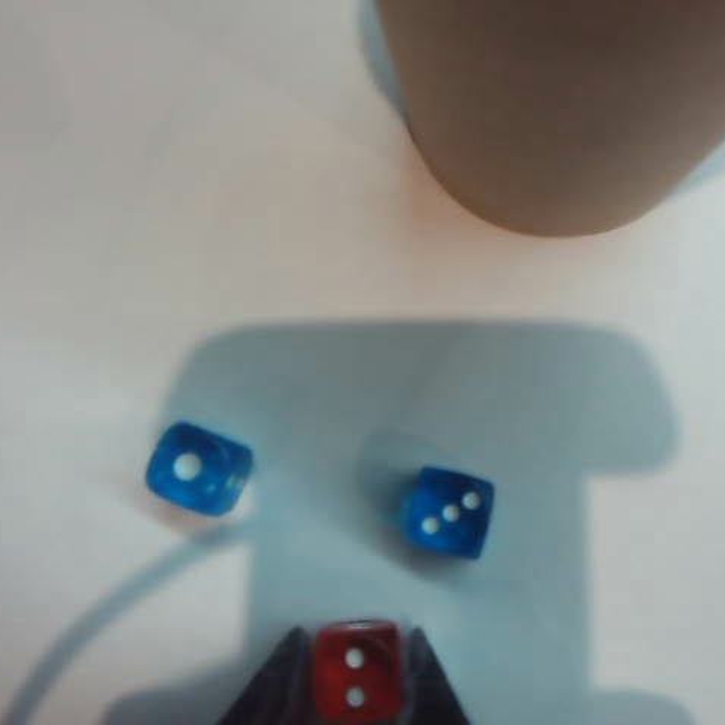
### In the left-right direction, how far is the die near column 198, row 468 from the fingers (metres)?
left 0.024 m

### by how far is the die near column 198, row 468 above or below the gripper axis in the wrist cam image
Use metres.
up 0.015 m

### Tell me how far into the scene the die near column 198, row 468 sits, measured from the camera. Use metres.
0.102 m

